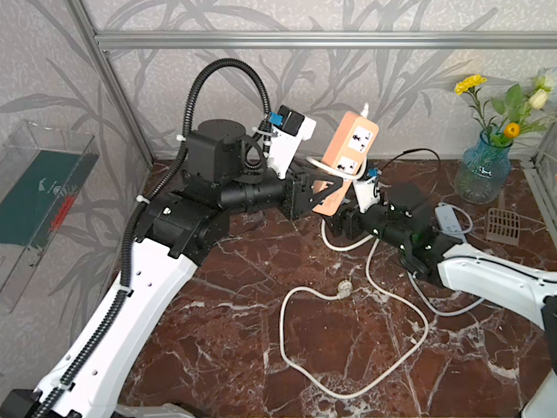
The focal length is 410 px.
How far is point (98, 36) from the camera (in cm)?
94.4
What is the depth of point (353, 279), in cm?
98.1
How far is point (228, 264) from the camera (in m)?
1.007
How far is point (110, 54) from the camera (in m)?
0.997
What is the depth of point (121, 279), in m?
0.434
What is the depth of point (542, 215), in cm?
112.1
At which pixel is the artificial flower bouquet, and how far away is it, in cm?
(505, 120), 102.5 cm
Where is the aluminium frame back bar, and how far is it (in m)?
(275, 40), 1.375 m
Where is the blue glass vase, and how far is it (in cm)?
(482, 173), 104.8 cm
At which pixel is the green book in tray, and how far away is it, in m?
(31, 212), 0.681 m
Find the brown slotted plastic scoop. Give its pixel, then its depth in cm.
(503, 224), 105.1 cm
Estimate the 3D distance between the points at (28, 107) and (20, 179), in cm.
14.6
